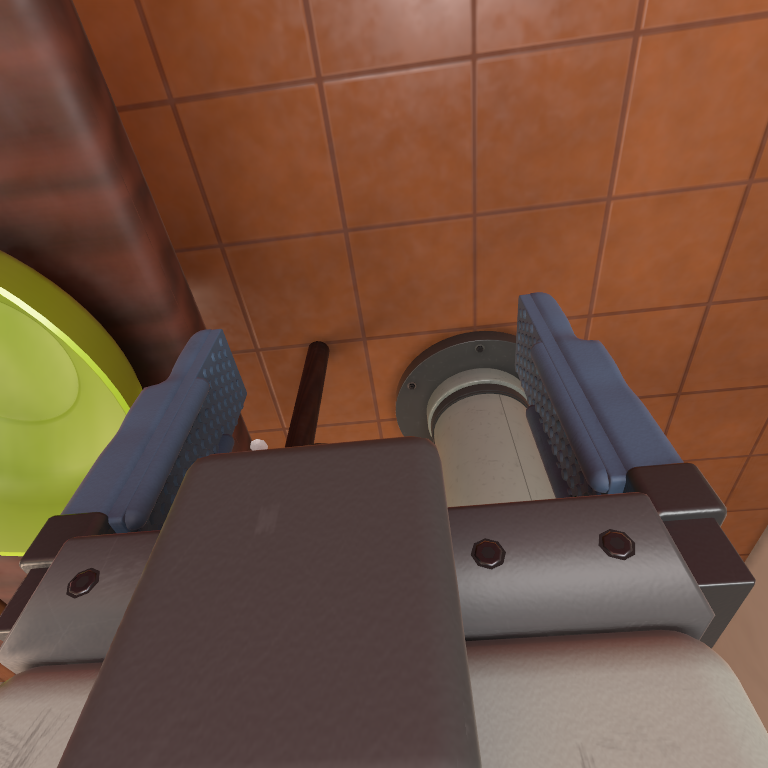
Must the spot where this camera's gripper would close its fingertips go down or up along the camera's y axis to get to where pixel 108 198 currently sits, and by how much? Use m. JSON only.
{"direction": "up", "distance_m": 0.117}

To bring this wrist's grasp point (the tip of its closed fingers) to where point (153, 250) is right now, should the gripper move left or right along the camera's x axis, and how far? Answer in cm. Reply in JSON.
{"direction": "left", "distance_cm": 17.2}

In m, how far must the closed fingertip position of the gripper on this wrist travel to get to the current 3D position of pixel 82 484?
0.090

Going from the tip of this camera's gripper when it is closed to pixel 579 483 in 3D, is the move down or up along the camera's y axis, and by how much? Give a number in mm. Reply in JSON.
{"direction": "down", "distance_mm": 34}

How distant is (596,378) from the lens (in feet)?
0.355

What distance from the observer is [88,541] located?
0.077m

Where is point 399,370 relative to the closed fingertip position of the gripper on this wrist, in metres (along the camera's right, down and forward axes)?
(0.048, -0.026, 1.182)

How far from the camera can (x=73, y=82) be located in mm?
289

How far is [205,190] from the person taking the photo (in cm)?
104.0

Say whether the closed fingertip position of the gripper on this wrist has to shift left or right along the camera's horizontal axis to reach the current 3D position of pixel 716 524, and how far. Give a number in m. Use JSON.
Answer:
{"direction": "right", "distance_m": 0.058}

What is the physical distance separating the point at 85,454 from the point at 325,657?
496 mm

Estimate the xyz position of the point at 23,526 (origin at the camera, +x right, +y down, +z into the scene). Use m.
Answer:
(-0.340, 0.134, 0.441)

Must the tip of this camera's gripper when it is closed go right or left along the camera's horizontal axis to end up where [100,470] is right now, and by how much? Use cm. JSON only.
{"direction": "left", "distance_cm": 6.0}

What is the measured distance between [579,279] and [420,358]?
447 mm

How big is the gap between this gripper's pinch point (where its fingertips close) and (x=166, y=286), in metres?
0.283

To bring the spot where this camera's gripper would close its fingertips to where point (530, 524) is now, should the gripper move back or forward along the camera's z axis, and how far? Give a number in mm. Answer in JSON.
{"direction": "back", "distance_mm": 88}

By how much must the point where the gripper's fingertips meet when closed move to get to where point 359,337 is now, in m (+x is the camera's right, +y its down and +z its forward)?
(-0.063, -0.114, 1.115)

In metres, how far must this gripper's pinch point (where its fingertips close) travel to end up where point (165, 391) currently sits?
0.065

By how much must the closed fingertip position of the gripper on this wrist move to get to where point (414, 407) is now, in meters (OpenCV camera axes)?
(0.093, 0.081, 1.207)

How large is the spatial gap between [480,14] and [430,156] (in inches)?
9.82
